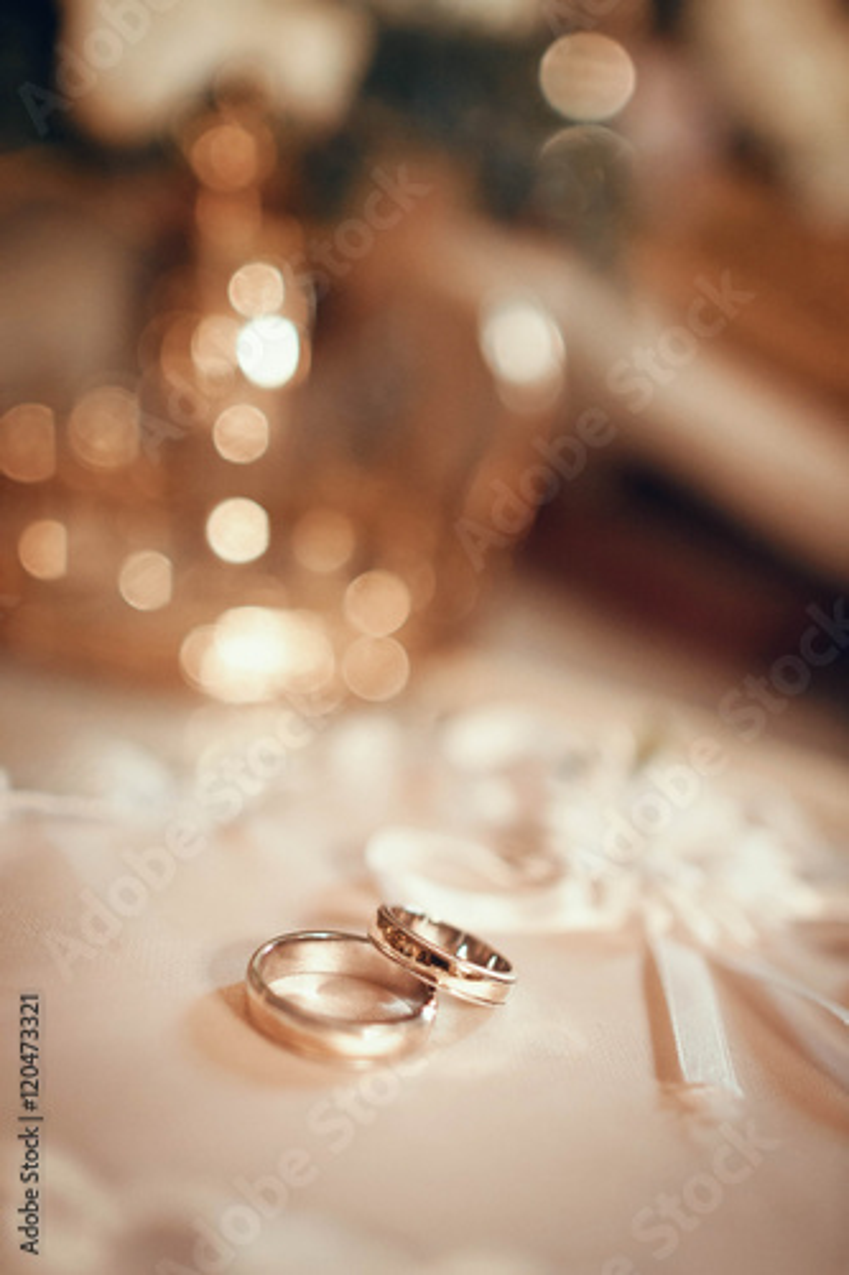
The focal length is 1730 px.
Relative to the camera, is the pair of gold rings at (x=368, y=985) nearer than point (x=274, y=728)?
Yes.
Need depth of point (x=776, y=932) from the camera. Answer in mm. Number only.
229
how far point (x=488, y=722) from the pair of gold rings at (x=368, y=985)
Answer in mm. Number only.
74
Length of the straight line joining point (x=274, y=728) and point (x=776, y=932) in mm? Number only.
83
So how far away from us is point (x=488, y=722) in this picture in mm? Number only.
272
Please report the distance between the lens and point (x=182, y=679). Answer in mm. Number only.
269
